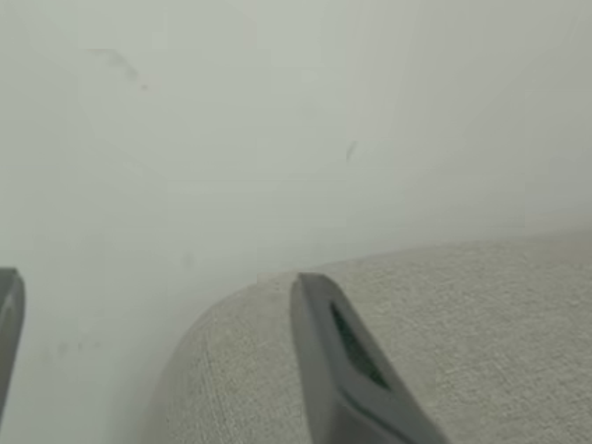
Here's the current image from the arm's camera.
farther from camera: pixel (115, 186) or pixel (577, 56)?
pixel (577, 56)
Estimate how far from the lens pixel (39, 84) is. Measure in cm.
approx. 43.4 cm
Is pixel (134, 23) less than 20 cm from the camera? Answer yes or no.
no
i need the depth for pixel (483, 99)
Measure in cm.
approx. 55.3 cm
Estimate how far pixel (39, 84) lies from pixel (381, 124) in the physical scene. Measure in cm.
approx. 25.4 cm
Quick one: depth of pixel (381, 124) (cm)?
approx. 53.5 cm
